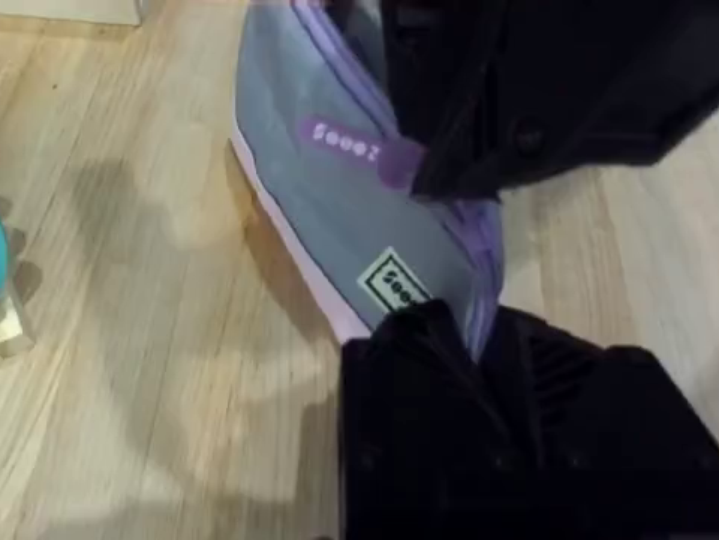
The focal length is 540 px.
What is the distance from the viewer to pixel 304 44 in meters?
0.201

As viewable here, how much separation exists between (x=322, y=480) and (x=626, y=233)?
21.2 centimetres

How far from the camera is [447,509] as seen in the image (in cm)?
10.8

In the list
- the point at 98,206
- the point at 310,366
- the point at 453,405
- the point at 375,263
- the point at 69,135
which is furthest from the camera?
the point at 69,135

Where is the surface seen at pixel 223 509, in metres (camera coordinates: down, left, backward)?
(0.098, 0.056, -0.220)

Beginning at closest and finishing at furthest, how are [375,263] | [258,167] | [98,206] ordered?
1. [375,263]
2. [258,167]
3. [98,206]

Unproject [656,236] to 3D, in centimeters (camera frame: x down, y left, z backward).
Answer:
(-1.9, -16.4, -31.1)

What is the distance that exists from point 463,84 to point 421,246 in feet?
0.252

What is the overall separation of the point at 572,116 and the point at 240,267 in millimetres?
209

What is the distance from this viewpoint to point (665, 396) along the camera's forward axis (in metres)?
0.146

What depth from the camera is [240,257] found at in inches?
10.95

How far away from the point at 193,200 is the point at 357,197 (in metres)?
0.131

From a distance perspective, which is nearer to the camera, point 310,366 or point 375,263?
point 375,263

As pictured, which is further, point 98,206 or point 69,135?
point 69,135

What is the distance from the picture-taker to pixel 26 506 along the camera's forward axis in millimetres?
213

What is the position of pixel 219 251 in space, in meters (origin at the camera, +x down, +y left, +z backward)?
(-0.010, 0.073, -0.279)

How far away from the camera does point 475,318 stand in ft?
0.583

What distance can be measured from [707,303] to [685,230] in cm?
4.6

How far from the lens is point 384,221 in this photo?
19.4 cm

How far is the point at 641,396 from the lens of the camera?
0.479 feet

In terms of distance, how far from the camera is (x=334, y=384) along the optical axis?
0.822ft

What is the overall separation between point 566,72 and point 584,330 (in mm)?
214

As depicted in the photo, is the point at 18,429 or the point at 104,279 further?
the point at 104,279
